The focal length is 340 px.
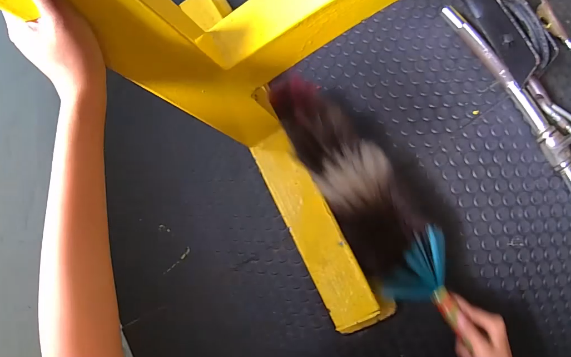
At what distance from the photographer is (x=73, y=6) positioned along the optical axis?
6.27 inches

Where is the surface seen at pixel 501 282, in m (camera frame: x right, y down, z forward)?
(0.297, 0.139, 0.386)

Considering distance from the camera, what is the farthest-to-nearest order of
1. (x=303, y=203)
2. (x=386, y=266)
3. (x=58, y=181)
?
(x=303, y=203)
(x=386, y=266)
(x=58, y=181)

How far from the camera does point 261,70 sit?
0.326m

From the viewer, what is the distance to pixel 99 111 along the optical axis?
0.204 meters

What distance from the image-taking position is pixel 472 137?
42.7 centimetres

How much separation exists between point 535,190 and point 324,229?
30.8 cm

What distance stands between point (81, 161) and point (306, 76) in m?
0.409

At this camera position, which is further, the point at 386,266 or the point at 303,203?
the point at 303,203

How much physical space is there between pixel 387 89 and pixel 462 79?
0.390ft

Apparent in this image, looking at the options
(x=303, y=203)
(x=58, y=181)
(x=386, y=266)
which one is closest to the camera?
(x=58, y=181)

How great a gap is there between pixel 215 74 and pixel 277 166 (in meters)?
0.183

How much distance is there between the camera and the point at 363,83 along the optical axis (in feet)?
1.634

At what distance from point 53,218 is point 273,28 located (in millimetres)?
240

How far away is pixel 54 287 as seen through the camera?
166 mm

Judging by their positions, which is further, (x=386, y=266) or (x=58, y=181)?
(x=386, y=266)

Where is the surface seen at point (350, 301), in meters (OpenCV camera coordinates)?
(0.081, 0.149, 0.395)

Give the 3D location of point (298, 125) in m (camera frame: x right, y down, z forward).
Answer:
(0.017, -0.069, 0.447)

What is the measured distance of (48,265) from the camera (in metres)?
0.170

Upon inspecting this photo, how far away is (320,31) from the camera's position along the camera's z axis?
31.1 cm

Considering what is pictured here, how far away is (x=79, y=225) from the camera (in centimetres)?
17.9

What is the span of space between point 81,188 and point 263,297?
384mm
